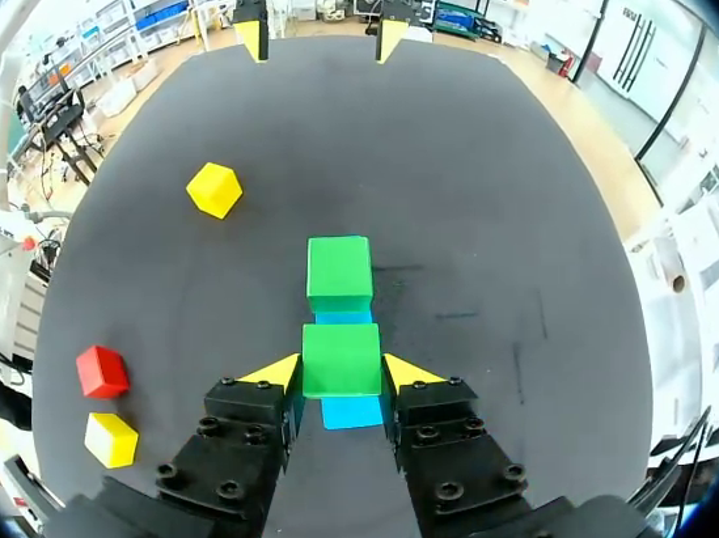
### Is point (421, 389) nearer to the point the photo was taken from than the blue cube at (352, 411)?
yes

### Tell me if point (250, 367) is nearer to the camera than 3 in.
no

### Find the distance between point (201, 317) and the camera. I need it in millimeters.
around 169 mm

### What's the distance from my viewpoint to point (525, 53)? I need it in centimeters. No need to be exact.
around 257 cm

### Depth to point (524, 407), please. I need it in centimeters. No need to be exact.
around 15 cm

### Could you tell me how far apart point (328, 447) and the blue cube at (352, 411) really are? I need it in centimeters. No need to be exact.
around 4 cm

